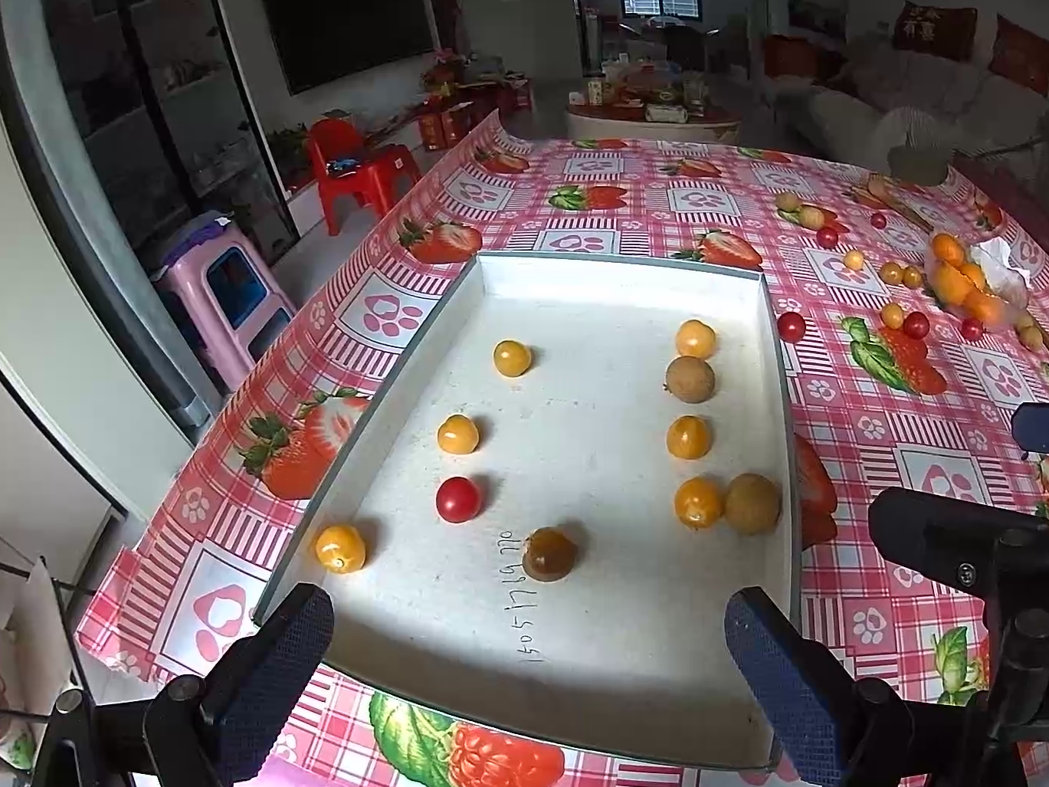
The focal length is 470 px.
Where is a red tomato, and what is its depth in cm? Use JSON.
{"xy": [459, 500], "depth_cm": 21.0}
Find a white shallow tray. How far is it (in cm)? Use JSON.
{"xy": [622, 270], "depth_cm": 30.4}
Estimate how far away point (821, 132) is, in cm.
160.2
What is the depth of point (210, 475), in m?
0.206
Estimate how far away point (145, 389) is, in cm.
91.3
